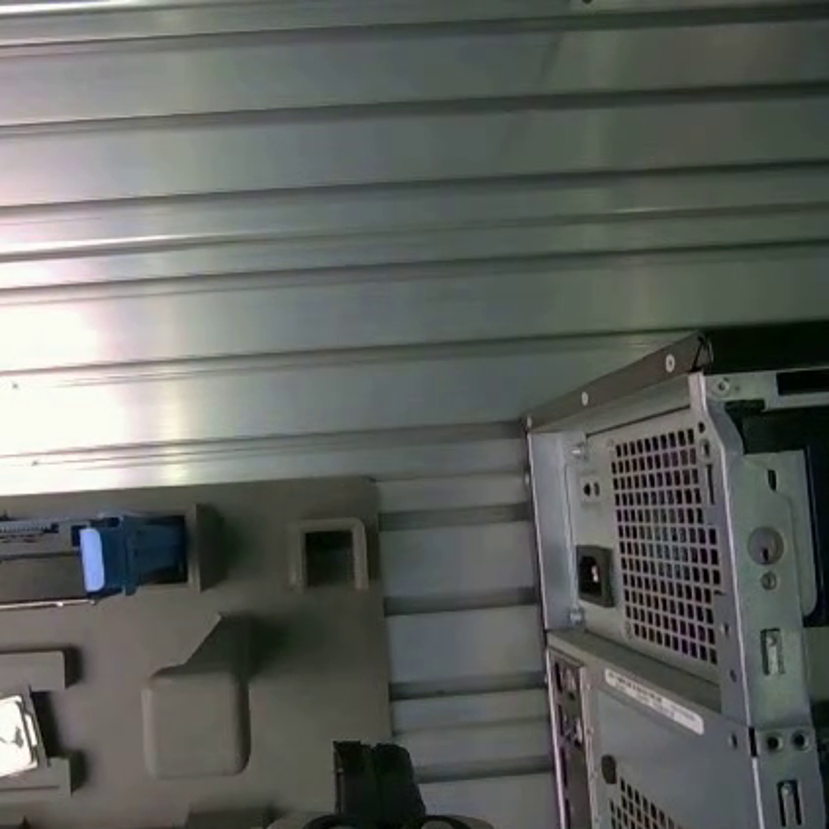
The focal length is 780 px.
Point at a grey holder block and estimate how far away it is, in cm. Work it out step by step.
Pixel: (196, 704)
Opposite edges: (142, 698), (247, 698)
Span in the image = 247 - 142 = 105 px
Physical span: about 3.0 cm
Depth = focal length * physical span / span in the image = 780 * 3.0 / 105 = 22.3 cm
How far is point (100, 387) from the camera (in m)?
0.37
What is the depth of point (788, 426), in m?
0.20
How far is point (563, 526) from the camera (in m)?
0.36
